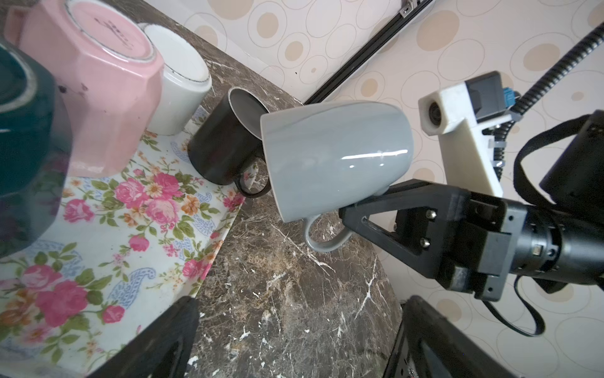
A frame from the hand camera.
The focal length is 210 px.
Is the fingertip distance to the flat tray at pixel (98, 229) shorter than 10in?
Yep
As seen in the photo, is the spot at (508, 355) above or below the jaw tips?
Below
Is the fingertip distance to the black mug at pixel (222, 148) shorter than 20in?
Yep
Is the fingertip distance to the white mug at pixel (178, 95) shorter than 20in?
Yep
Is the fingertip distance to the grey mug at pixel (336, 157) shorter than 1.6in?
Nope
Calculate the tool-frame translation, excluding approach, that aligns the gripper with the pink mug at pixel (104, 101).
5.0in to the left, then 2.9in up
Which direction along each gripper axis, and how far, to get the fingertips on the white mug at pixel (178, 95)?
5.0in to the left, then 2.7in up, then 7.3in forward
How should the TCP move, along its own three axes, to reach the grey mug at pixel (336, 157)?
1.0in to the right, then 1.7in up, then 2.9in forward
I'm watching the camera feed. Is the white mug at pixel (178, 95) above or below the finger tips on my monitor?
Above
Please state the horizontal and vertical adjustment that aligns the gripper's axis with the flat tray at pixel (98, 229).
6.6in to the left, then 0.8in down
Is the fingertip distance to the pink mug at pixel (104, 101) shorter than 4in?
Nope
